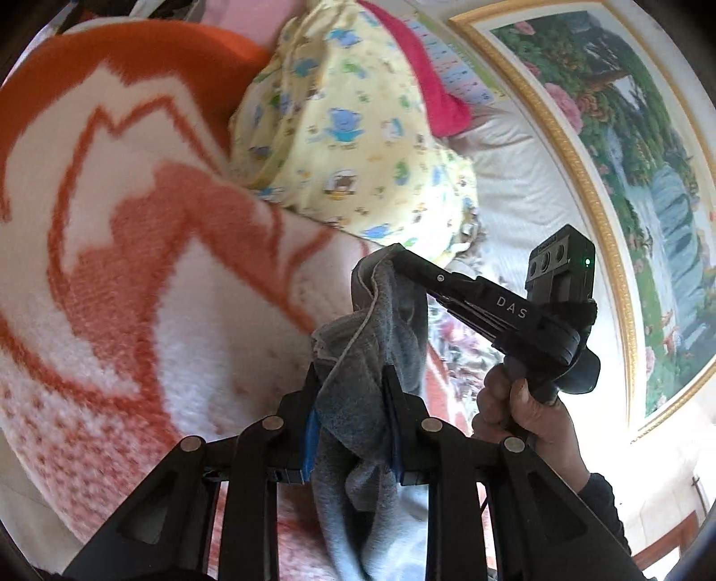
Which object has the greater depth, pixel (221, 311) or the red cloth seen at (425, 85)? The red cloth seen at (425, 85).
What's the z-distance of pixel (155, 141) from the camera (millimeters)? Approximately 146 mm.
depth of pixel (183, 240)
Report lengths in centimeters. That's 15.6 cm.
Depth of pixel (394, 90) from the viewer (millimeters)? Maybe 240 mm.
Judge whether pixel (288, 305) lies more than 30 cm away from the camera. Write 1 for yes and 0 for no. 0
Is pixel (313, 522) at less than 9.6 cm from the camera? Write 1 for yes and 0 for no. 0
